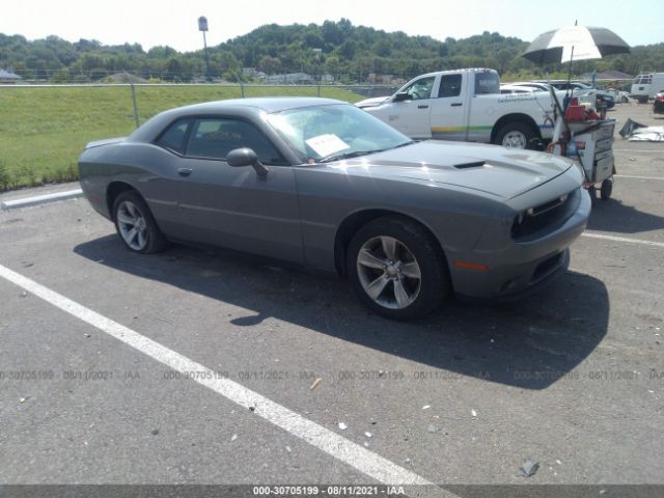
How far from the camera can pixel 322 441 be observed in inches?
101

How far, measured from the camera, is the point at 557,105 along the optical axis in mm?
6512

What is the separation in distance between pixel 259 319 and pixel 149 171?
6.81 feet

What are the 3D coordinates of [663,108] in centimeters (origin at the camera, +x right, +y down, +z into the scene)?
(1460, -619, 2286)

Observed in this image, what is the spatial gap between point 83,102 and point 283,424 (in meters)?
24.1

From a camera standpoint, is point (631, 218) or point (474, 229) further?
point (631, 218)

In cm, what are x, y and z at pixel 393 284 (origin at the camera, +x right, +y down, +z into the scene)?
(44, 26, 371)

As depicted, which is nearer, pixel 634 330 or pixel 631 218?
pixel 634 330

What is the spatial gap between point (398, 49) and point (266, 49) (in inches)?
609

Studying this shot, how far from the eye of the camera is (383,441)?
8.32 ft

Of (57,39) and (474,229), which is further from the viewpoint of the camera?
(57,39)

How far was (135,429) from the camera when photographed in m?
2.72

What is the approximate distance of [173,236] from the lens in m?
5.12

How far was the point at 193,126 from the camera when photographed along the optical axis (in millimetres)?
4836

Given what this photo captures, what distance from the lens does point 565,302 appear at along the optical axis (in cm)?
394

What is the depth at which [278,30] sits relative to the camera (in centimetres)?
7362

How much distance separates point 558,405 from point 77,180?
9.11 meters

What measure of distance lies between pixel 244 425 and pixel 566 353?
201 centimetres

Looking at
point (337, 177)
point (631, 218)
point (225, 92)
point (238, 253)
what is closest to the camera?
point (337, 177)

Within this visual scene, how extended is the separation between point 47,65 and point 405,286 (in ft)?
125

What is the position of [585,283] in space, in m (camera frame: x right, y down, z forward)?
(2.09, 0.29, 4.27)

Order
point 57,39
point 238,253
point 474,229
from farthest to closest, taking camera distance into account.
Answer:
1. point 57,39
2. point 238,253
3. point 474,229

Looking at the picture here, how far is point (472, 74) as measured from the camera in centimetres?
1012
